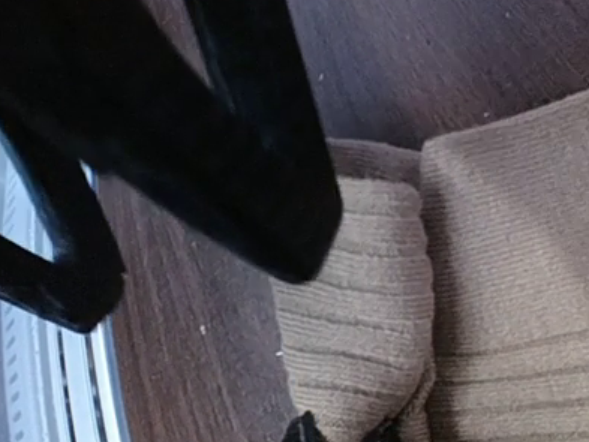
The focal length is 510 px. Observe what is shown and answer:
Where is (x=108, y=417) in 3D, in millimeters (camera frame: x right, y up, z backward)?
(-69, -74, -172)

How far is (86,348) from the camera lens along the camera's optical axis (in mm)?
191

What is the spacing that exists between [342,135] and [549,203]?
5.3 cm

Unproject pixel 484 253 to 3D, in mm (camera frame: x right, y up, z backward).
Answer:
(34, -6, -88)

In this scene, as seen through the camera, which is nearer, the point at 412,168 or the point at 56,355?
the point at 412,168

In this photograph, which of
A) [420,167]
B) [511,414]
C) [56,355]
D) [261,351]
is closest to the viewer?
[511,414]

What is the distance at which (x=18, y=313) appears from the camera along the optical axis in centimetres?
25.0

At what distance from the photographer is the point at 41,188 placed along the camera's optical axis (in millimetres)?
88

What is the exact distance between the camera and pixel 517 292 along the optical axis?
0.272 feet

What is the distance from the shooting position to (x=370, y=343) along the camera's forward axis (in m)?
0.095

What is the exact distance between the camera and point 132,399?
16.3 centimetres

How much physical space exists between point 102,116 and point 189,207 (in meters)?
0.013

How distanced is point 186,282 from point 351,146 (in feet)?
0.227

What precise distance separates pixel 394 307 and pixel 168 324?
0.085 metres

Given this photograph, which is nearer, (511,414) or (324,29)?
(511,414)

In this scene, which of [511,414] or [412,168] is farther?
[412,168]

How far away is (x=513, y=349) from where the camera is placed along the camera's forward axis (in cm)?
8.2

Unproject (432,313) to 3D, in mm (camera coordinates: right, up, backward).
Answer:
(25, -18, -91)

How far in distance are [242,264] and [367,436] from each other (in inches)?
2.44

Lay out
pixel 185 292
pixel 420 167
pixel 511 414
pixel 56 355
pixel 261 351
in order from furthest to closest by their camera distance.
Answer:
pixel 56 355 → pixel 185 292 → pixel 261 351 → pixel 420 167 → pixel 511 414

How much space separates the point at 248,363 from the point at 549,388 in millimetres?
76

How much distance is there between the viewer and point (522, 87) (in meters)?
0.089

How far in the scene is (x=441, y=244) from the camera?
0.307 ft
